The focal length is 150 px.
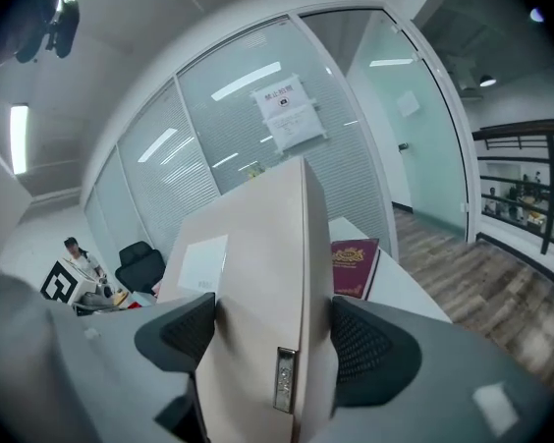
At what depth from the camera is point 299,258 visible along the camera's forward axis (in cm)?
7.7

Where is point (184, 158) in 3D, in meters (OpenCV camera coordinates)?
(-0.743, -0.510, 1.032)

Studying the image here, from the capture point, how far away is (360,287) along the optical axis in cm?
25.2

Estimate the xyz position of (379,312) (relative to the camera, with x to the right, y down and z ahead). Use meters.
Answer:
(0.047, 0.041, 0.053)

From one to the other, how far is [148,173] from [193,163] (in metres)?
0.581

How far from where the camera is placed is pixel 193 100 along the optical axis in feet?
2.901

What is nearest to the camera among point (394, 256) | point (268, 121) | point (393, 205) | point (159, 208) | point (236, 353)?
point (236, 353)

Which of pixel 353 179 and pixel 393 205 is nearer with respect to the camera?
pixel 353 179

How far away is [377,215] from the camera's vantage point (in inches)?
36.50

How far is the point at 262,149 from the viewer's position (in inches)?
36.76

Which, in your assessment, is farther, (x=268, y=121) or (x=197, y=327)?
(x=268, y=121)

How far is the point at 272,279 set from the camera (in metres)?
0.078

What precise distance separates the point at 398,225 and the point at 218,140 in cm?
233.4

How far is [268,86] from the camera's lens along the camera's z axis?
79.2 centimetres

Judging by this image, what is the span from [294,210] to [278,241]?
0.072ft

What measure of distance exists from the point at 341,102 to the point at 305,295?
3.709ft

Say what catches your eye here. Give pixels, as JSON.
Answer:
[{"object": "small metallic clasp", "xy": [280, 380]}]

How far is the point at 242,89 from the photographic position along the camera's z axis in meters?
0.825
